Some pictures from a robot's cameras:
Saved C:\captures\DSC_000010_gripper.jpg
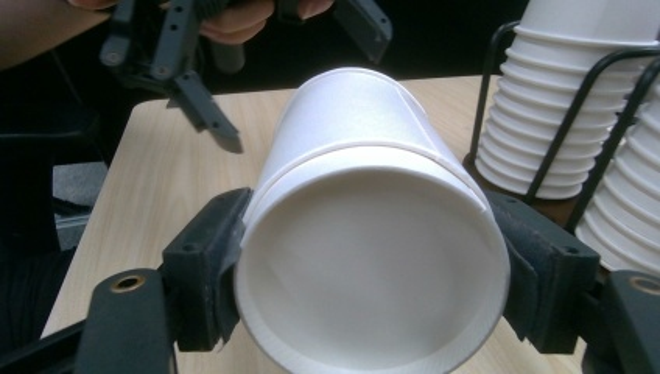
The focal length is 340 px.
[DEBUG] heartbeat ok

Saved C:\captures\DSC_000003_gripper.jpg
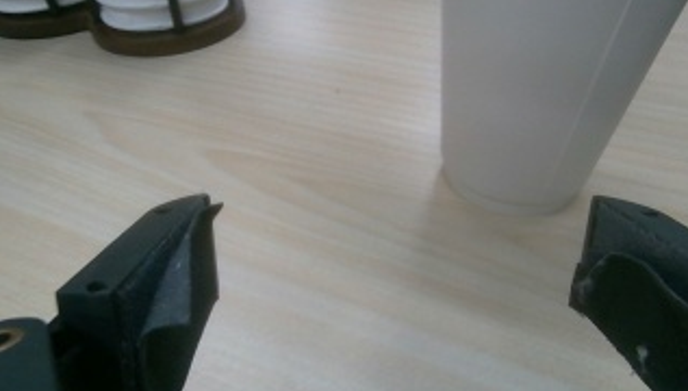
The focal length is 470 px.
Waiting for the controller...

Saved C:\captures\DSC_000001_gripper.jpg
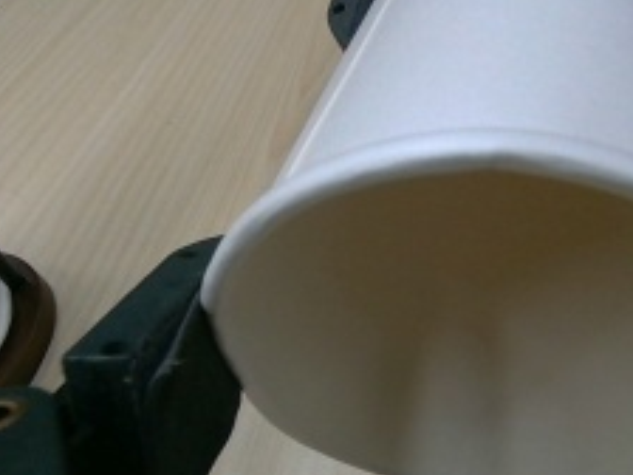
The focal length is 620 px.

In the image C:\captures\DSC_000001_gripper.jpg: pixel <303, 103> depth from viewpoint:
33.2cm
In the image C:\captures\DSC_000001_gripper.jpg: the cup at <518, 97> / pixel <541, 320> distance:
5.2cm
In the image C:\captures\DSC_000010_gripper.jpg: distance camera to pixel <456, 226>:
6.3cm
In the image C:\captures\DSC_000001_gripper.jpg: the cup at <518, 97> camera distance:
5.5cm
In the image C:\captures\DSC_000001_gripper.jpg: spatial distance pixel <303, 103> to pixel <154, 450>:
27.9cm
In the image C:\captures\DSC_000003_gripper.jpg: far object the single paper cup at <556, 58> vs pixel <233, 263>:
pixel <233, 263>
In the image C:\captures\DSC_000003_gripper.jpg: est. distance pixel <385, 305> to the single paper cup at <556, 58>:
9.6cm
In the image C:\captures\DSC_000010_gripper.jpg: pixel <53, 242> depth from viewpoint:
42.4cm
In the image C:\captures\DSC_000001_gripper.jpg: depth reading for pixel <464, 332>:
10.0cm
